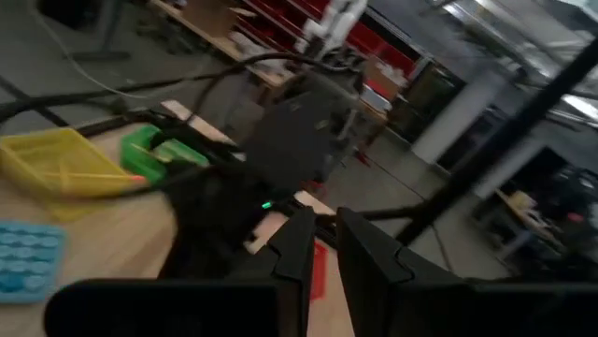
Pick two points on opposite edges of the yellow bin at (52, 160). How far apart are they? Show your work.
Real size: about 12.6 cm
Edges: (37, 197), (84, 139)
Size in the image = sqrt((84 - 37)^2 + (197 - 139)^2) = 75 px
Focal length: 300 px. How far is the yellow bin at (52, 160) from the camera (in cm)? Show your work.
Depth = focal length * real size / size in the image = 300 * 12.6 / 75 = 50.4 cm
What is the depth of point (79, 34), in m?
2.755
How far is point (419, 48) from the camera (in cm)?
426.9
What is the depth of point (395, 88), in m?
2.750
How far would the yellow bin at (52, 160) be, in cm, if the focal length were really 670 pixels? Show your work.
Depth = focal length * real size / size in the image = 670 * 12.6 / 75 = 112.6 cm
